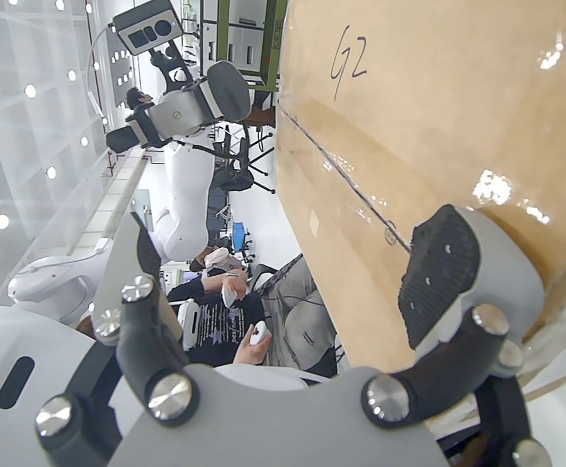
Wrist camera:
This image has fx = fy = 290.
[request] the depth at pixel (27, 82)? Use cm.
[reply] Its depth is about 423.2 centimeters.
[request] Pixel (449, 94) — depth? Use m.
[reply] I'd estimate 0.088 meters.
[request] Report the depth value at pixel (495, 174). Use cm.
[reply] The camera is 7.7 centimeters from pixel (495, 174).
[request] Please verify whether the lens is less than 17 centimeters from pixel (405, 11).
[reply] Yes
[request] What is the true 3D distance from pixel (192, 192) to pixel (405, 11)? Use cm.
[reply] Around 48.2 centimeters.
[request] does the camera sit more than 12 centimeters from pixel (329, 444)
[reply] No
